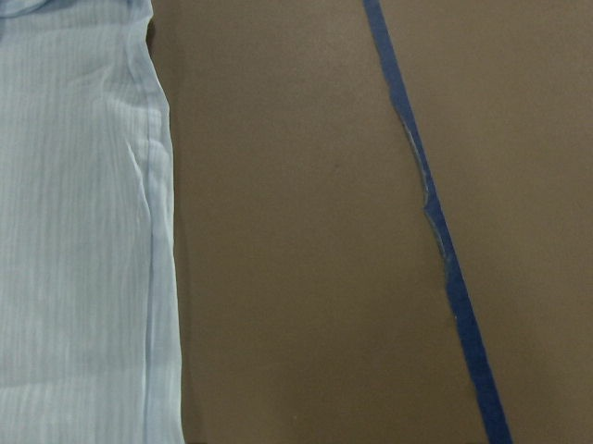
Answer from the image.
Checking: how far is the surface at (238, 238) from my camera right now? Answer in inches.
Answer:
8.8
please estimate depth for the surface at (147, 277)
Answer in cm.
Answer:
21.7
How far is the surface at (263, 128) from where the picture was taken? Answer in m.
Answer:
0.242
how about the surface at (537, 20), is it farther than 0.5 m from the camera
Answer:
No.
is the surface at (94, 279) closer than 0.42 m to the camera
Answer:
Yes.
